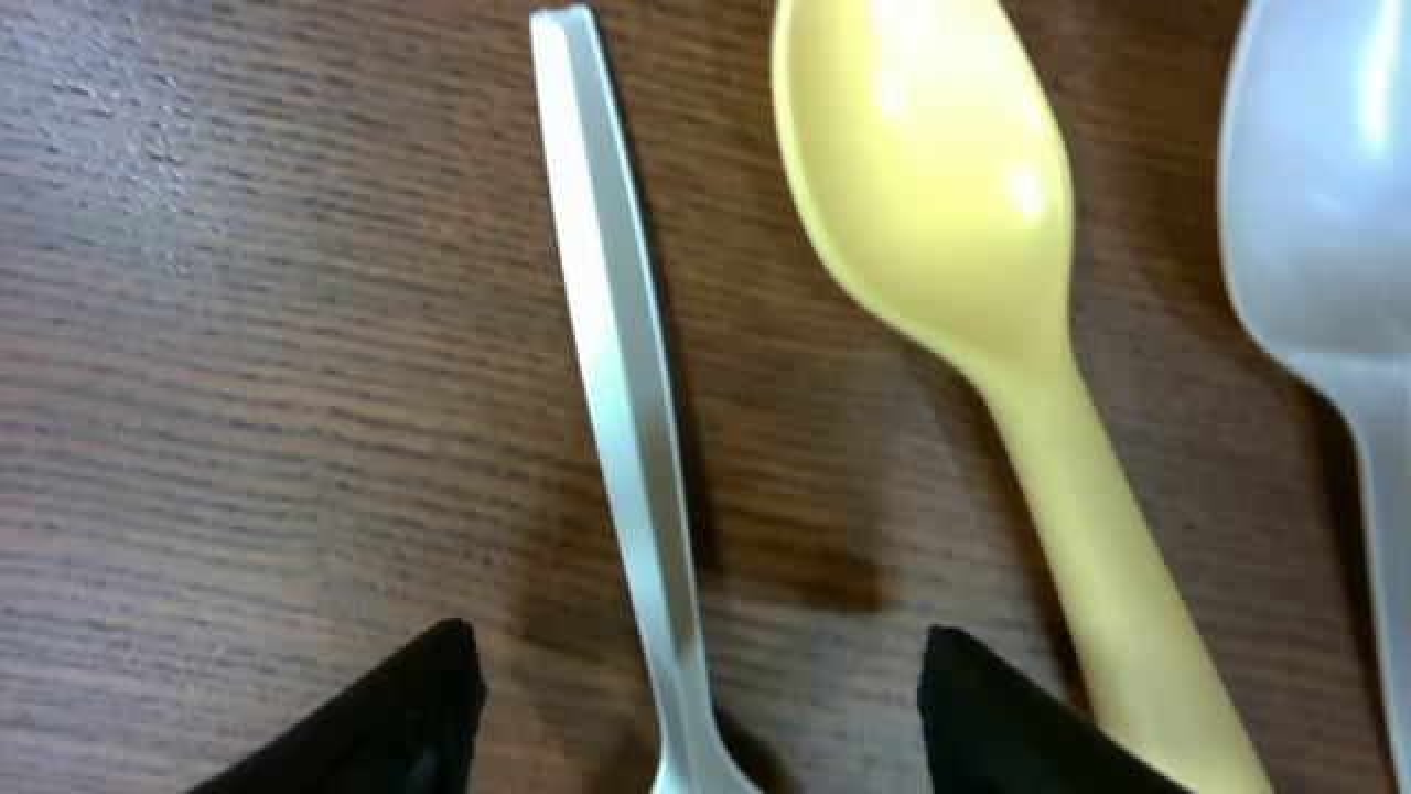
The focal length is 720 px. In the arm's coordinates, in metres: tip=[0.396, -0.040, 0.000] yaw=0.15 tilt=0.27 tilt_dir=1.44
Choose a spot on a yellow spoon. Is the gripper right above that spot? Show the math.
Yellow spoon: at (995, 309)
Where the gripper would land: (692, 626)
Error right in the image: about 0.037 m
Error up in the image: about 0.046 m
Image right, in the arm's axes = (cos(yaw), sin(yaw)) = (cos(0.15), sin(0.15)) = (0.989, 0.149)
Image up, in the arm's axes = (-sin(yaw), cos(yaw)) = (-0.149, 0.989)
Move = error right * image right + error up * image up = 0.037 * (0.989, 0.149) + 0.046 * (-0.149, 0.989) = (0.030, 0.051) m
Goal = tip + move = (0.396, -0.040) + (0.030, 0.051) = (0.426, 0.011) m
Length of the move = sqrt(0.030^2 + 0.051^2) = 0.059 m
Lined up (within 0.02 m)? 0.059 >= 0.02, so no
